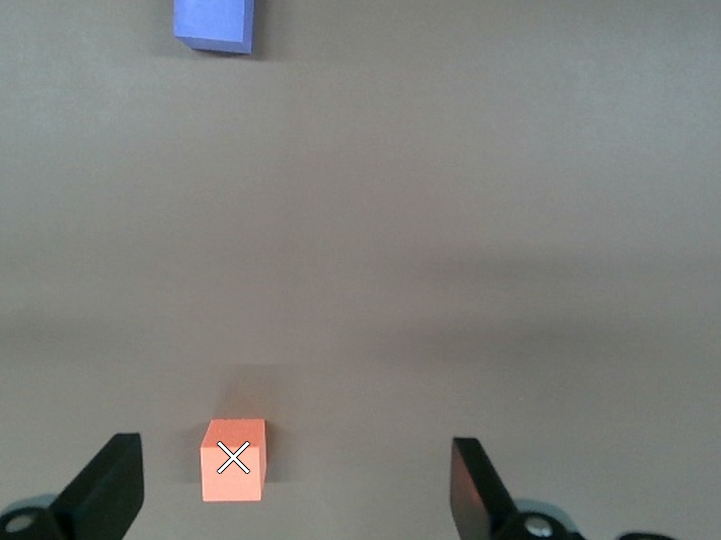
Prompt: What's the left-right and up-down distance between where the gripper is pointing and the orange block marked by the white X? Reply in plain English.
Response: Approximately 9.2 centimetres to the left and 19.0 centimetres down.

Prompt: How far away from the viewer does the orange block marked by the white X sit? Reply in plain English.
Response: 53.8 centimetres.

